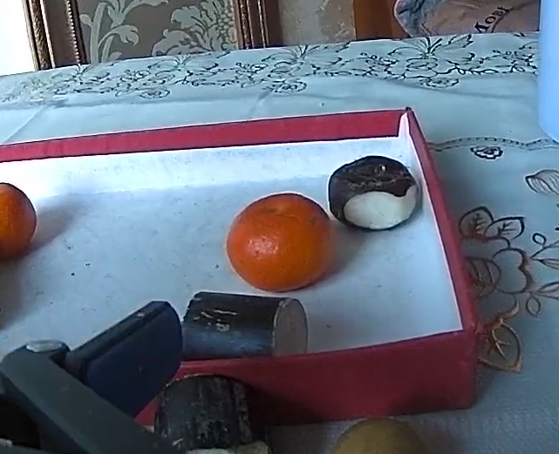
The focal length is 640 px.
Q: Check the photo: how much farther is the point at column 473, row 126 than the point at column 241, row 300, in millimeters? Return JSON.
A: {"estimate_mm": 184}
